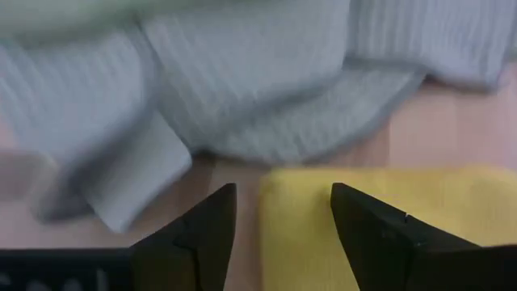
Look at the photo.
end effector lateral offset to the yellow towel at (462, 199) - Right: 3.3 inches.
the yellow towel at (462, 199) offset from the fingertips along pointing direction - 0.4 inches.
